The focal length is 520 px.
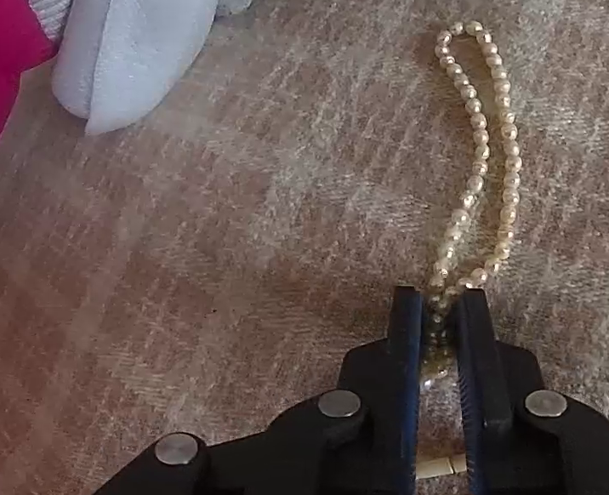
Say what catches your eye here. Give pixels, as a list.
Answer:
- pearl necklace [485,153]

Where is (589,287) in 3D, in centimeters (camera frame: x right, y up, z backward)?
(6.5, -1.1, -10.9)

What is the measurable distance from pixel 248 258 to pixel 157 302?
0.034 m

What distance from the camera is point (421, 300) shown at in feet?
0.368

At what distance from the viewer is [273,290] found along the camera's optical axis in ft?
0.467

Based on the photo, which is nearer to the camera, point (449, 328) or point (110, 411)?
point (449, 328)

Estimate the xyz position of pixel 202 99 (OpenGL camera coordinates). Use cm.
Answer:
(-3.7, 5.0, -17.7)

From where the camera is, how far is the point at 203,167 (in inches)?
6.54

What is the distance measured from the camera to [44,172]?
204 mm

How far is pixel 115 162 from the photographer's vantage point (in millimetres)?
186

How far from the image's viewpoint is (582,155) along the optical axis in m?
0.118

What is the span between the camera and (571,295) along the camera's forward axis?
110mm

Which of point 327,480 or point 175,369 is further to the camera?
point 175,369

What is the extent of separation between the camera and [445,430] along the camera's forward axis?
0.371 feet

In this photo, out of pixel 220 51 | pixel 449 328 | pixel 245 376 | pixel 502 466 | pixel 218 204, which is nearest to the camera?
pixel 502 466

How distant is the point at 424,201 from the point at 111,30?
0.361ft

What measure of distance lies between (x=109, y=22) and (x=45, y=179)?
8.4 cm
